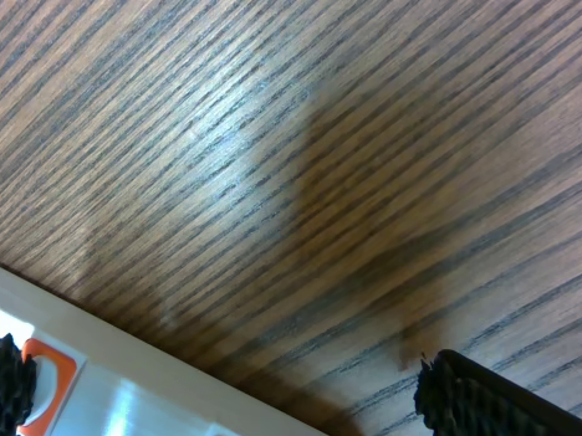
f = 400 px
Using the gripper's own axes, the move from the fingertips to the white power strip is 0.9 inches left, 0.4 inches down and 0.0 inches back.
